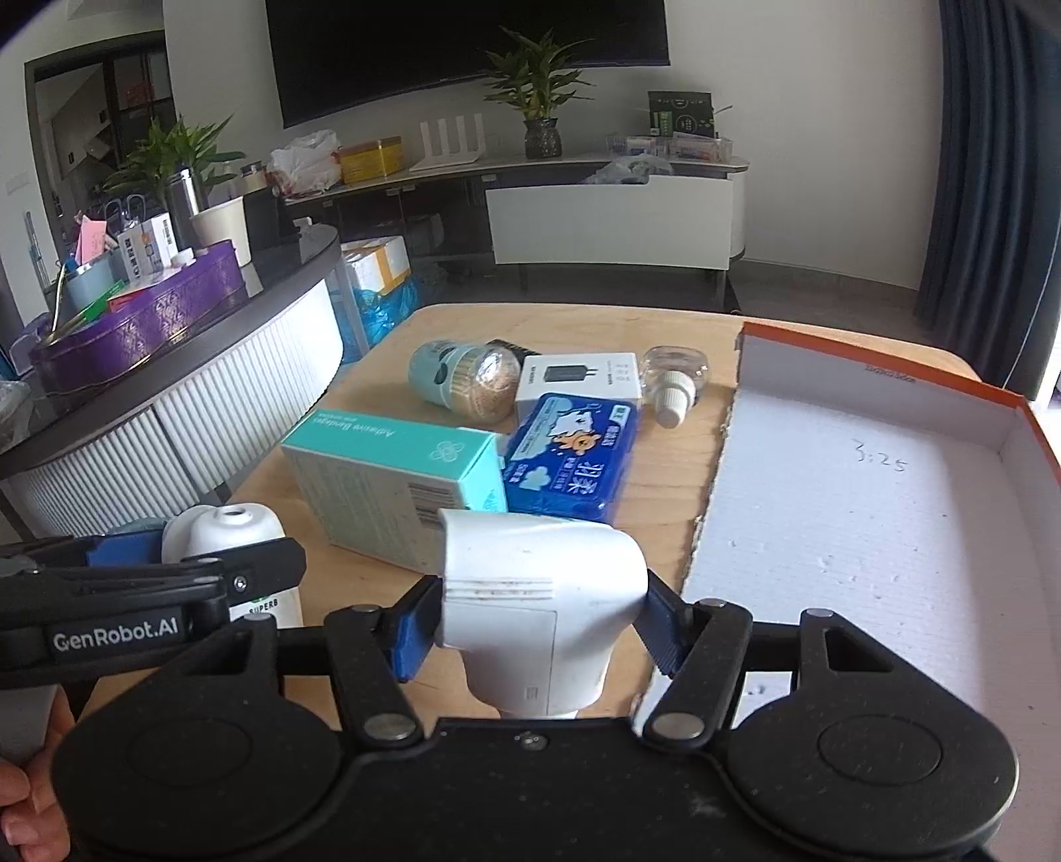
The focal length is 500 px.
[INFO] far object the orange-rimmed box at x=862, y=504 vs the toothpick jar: the toothpick jar
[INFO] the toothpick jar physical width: 4.4 centimeters
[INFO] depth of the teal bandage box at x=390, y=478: 18.4 centimeters
